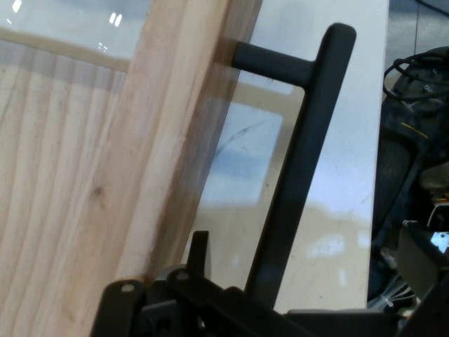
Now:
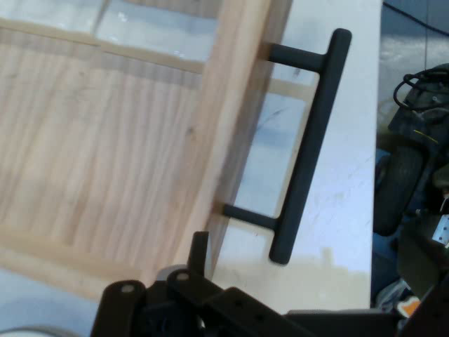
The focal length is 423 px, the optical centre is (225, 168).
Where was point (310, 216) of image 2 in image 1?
[287, 280]
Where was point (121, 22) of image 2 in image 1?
out of view
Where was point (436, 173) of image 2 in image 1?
[424, 173]
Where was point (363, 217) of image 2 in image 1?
[359, 283]
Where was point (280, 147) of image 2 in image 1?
[247, 180]
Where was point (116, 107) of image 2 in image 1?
[14, 119]
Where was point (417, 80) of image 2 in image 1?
[407, 65]
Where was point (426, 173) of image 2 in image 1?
[413, 173]
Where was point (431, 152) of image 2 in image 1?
[420, 149]
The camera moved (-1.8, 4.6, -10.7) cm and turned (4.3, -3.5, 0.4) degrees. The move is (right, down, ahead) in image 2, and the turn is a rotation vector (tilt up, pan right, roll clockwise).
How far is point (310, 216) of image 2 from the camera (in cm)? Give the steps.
Match in image 1: (287, 280)
Lens distortion: small
Without the rotation = (287, 280) rotated by (-4.3, 3.5, -0.4) degrees = (316, 316)
Shift in y = 316 − 216 = 100 px
Pixels from centre = 316 − 168 = 148 px
Depth = (focal length × move down − pixels from centre × move ahead) / shift = (423 × 4.6 − 148 × (-10.7)) / 100 = (1945.8 − (-1583.6)) / 100 = 3529.4 / 100 = 35.3 cm
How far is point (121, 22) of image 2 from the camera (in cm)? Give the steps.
Match in image 1: out of view, so can't triangulate
Depth ≈ 38.7 cm
